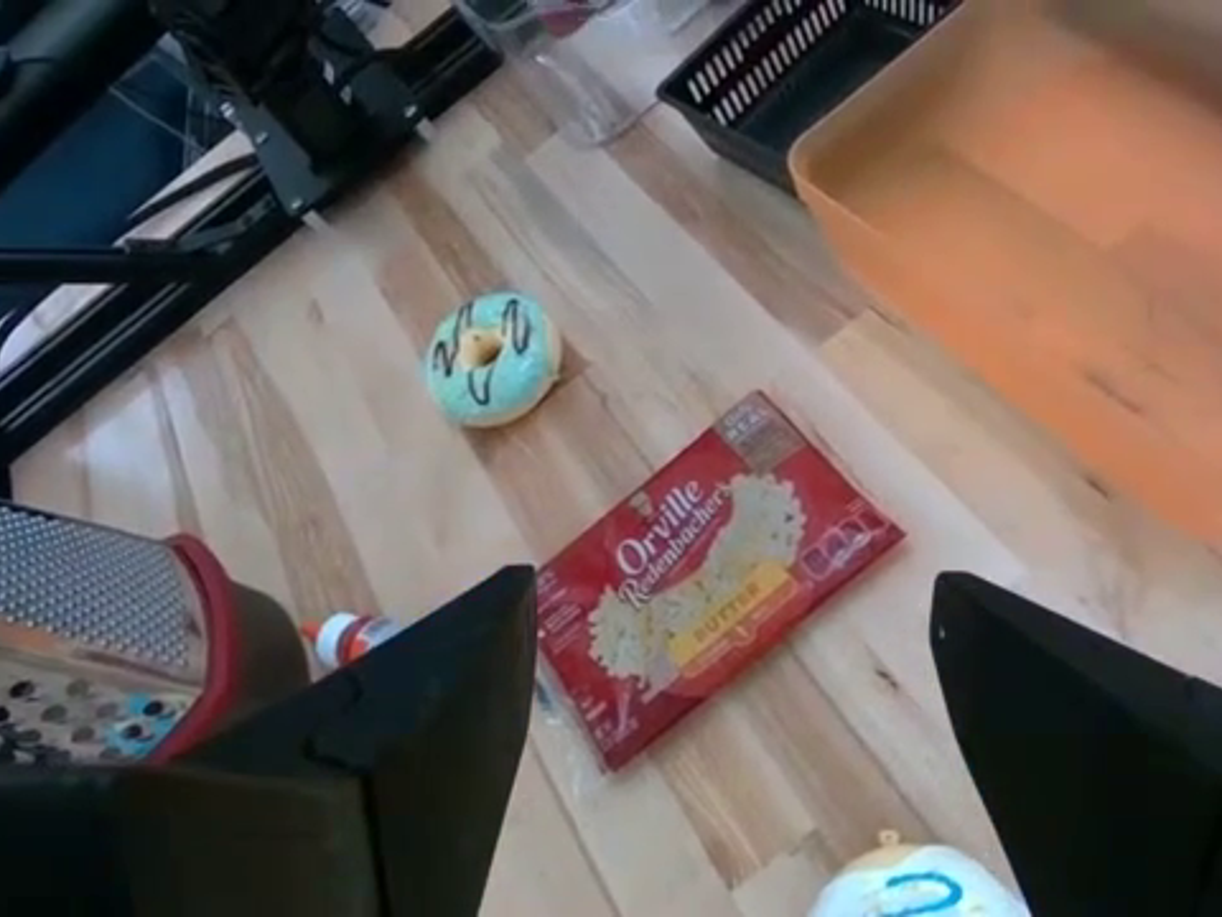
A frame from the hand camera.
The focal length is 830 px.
What would you say the width of the doughnut is? Tell me briefly.
Probably around 78 mm.
From this vantage point, how far off is the bottle at (329, 635)? Answer in a sentence.
The camera is 417 mm from the bottle at (329, 635).
Next, the distance between the bottle at (329, 635) and the doughnut at (492, 368). Answer in a sentence.
I get 162 mm.
